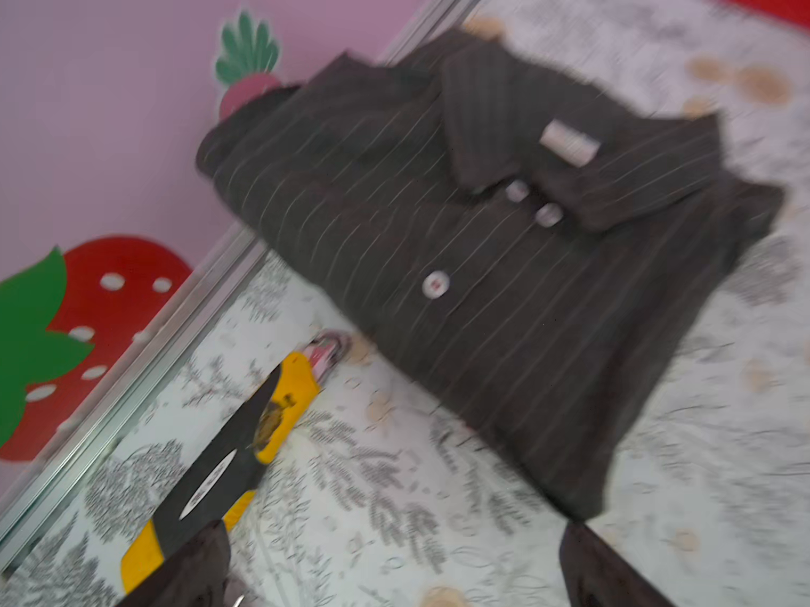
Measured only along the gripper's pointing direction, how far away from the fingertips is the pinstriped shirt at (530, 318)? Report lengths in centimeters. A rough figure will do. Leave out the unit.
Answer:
10
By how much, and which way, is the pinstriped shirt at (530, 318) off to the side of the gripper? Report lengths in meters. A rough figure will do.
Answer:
0.07 to the right
